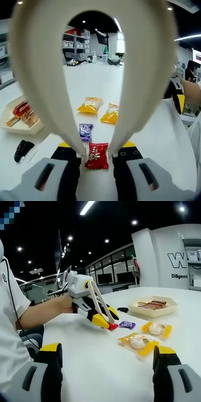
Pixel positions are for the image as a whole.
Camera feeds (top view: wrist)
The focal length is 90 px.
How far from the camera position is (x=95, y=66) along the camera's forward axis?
3.104ft

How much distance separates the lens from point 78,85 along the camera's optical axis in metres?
0.378

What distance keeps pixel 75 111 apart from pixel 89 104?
0.039m

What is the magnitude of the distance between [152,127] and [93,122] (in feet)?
0.431

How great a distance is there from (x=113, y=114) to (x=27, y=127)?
0.191 m

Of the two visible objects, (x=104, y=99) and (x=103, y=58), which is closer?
(x=104, y=99)

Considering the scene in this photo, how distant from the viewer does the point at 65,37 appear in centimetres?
244.7

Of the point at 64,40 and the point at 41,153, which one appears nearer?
the point at 41,153

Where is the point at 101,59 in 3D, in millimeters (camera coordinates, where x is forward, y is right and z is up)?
(1405, 16, 691)

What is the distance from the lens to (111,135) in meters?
0.152

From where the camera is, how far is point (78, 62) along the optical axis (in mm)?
1036

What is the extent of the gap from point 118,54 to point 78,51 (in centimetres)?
168.2

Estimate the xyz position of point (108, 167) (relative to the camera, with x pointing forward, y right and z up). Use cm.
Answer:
(9.3, 1.1, -8.8)

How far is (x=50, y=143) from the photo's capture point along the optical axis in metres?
0.124

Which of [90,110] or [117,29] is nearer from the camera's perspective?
[90,110]

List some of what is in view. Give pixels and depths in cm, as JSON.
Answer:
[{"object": "red packet", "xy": [96, 155], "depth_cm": 10.6}]

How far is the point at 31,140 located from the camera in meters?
0.119

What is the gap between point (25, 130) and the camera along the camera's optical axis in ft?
0.340
